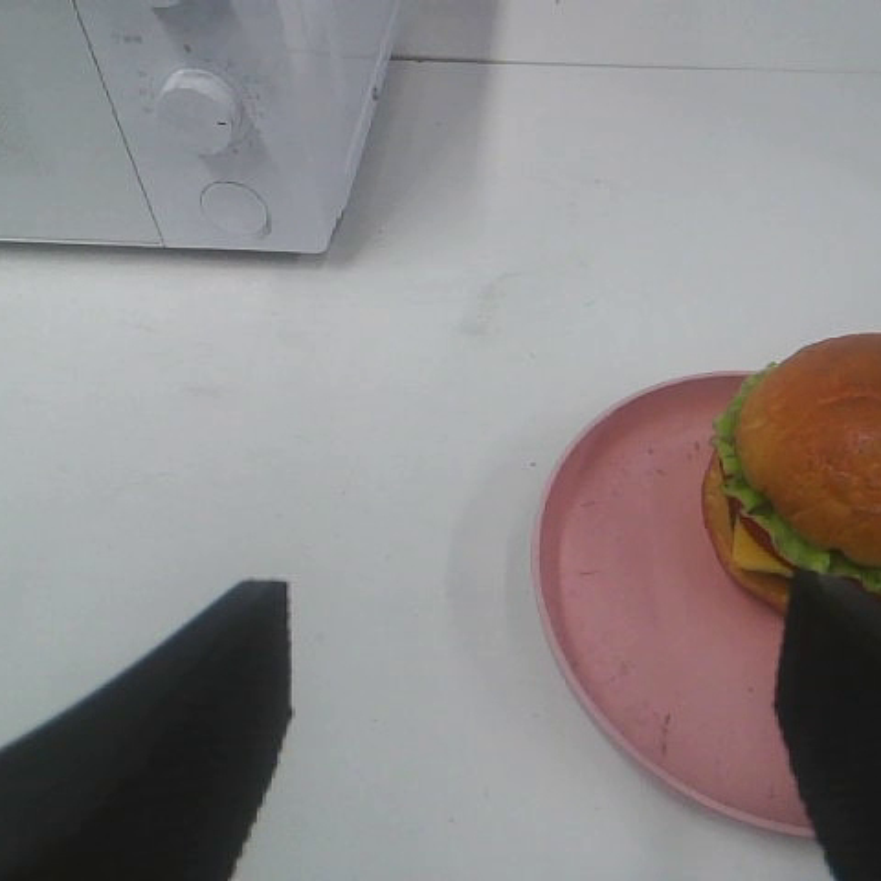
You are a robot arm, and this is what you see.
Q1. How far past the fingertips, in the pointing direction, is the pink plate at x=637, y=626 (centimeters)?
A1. About 22.0 centimeters, forward only.

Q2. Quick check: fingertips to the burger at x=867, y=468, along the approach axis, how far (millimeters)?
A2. 195 millimeters.

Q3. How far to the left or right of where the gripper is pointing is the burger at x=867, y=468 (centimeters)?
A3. Approximately 12.3 centimeters to the right.

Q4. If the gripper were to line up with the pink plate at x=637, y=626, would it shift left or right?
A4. Right, judging by the image.

